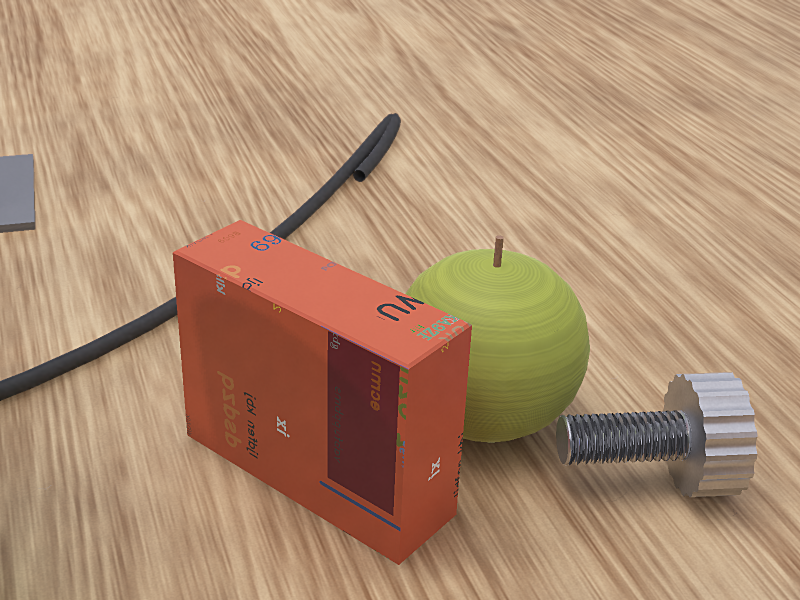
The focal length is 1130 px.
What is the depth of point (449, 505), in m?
0.34
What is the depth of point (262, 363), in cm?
32.8
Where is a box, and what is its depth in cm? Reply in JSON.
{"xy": [324, 384], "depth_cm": 31.3}
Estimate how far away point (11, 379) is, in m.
0.38
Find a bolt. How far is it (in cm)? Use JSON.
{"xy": [682, 433], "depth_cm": 34.5}
